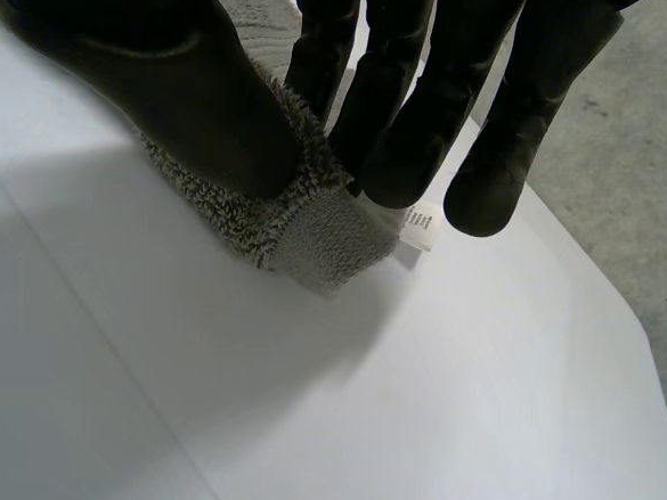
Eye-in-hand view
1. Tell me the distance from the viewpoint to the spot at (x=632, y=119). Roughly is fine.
It's about 48 cm away.
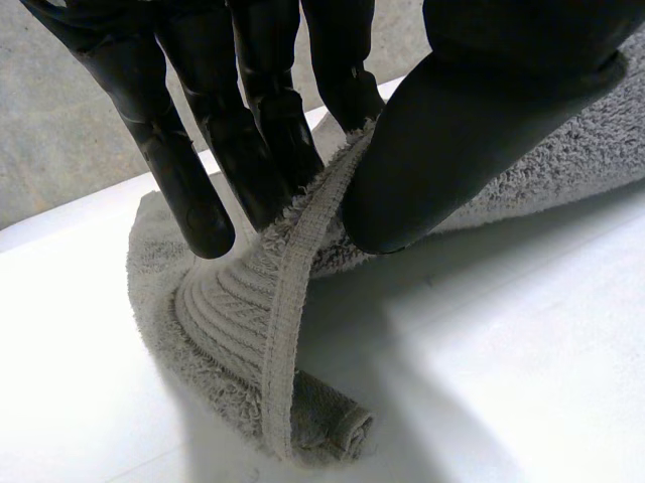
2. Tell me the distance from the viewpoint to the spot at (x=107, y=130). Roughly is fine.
It's about 57 cm away.
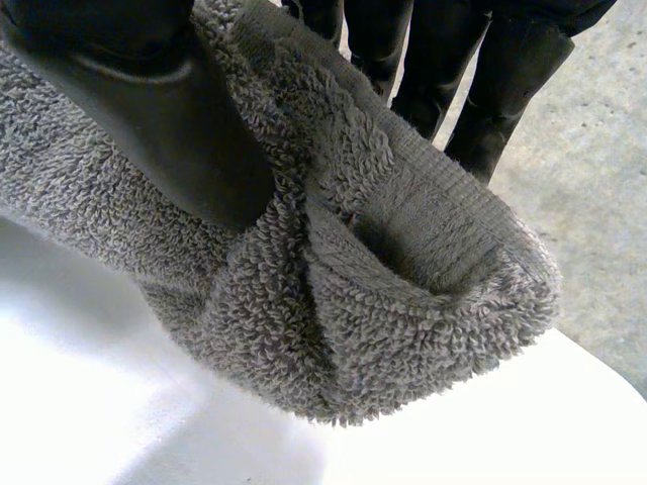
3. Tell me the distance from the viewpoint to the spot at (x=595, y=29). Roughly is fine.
It's about 53 cm away.
